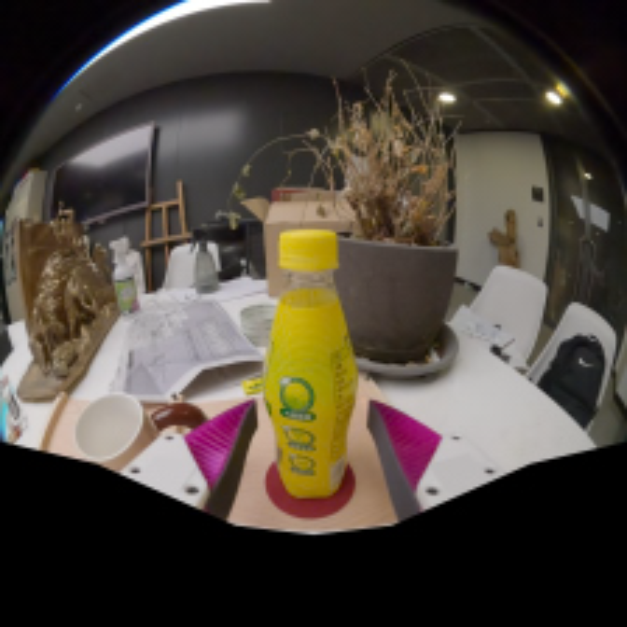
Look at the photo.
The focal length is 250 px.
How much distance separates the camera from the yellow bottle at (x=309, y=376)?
about 120 mm
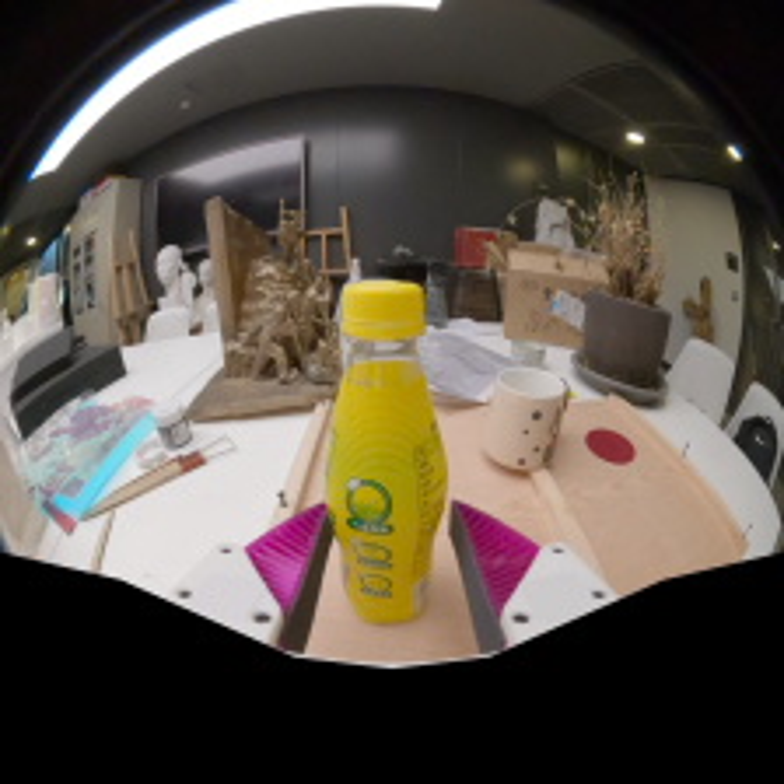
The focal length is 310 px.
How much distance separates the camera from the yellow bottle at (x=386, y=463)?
about 118 mm
